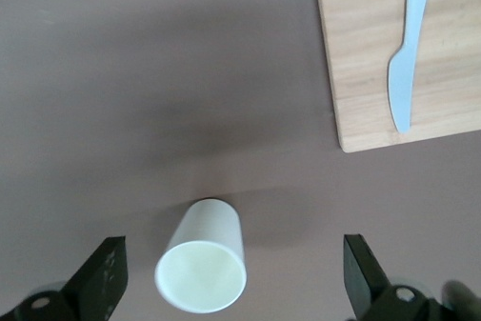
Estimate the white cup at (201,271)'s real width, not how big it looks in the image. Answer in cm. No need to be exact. 7 cm
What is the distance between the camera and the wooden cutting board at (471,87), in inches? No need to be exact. 13 in
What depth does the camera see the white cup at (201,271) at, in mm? 353 mm
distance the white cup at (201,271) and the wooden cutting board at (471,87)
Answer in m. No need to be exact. 0.30 m
